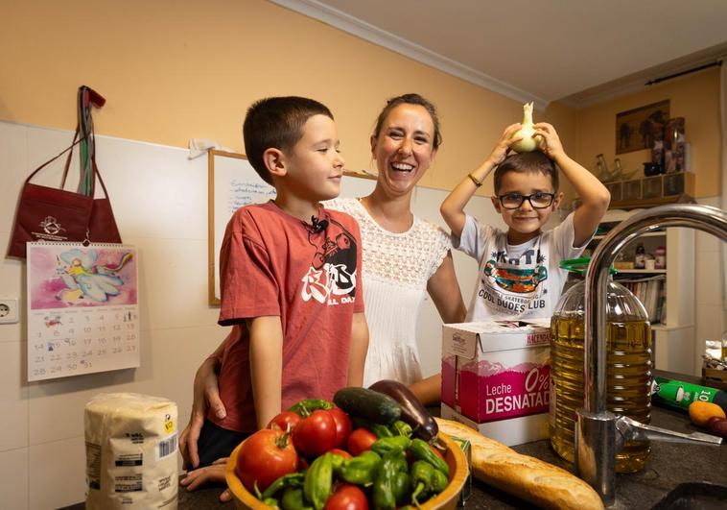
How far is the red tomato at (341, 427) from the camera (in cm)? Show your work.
Opposite edges: (334, 406), (344, 448)
Real size ≈ 5.0 cm
Size in the image = √((344 - 334)² + (448 - 406)²) = 43 px
Focal length ≈ 430 px
Distance = focal length · real size / size in the image = 430 · 5.0 / 43 = 50.0 cm
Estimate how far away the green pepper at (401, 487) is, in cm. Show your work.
Opposite edges: (402, 472), (402, 505)
Real size ≈ 3.2 cm
Size in the image = 505 - 472 = 33 px
Distance = focal length · real size / size in the image = 430 · 3.2 / 33 = 41.7 cm
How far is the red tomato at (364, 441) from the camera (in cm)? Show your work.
Opposite edges: (369, 430), (351, 454)
Real size ≈ 3.3 cm
Size in the image = √((369 - 351)² + (454 - 430)²) = 30 px
Distance = focal length · real size / size in the image = 430 · 3.3 / 30 = 47.3 cm
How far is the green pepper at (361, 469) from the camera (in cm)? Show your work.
Opposite edges: (337, 468), (377, 468)
Real size ≈ 3.9 cm
Size in the image = 377 - 337 = 40 px
Distance = focal length · real size / size in the image = 430 · 3.9 / 40 = 41.9 cm
